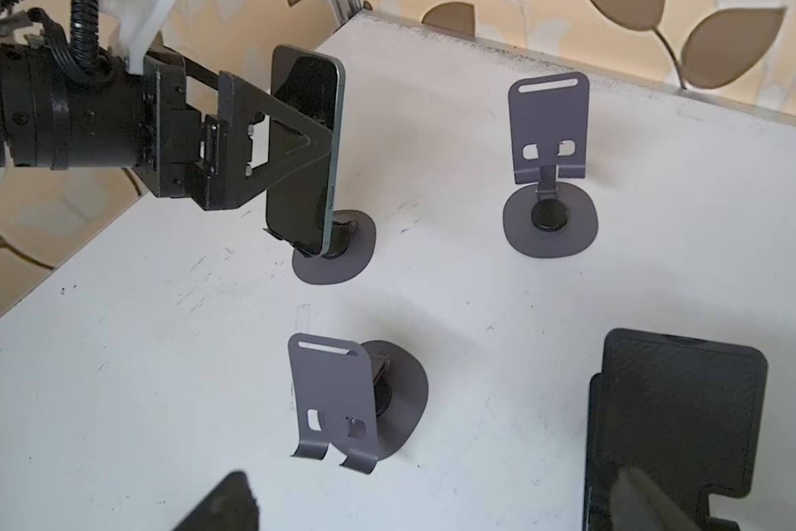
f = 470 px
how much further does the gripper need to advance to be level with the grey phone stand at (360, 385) 6.1in
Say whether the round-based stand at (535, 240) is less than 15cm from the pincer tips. Nope
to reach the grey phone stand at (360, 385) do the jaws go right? Nope
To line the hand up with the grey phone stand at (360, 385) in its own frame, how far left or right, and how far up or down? 1.7in left; 4.8in down
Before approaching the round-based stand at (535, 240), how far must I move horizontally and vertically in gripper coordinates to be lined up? 3.7in right; 4.2in down
